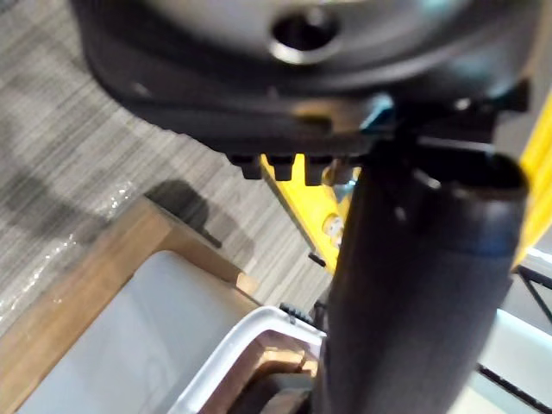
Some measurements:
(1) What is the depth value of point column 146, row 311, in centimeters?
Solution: 48.3 centimeters
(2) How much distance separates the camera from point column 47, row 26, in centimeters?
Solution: 43.6 centimeters
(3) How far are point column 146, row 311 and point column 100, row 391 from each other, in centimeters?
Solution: 13.9 centimeters
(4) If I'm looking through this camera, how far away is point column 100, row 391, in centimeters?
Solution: 43.5 centimeters
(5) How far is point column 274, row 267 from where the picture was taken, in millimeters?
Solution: 1397 millimeters
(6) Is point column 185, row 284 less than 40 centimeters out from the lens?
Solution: nope
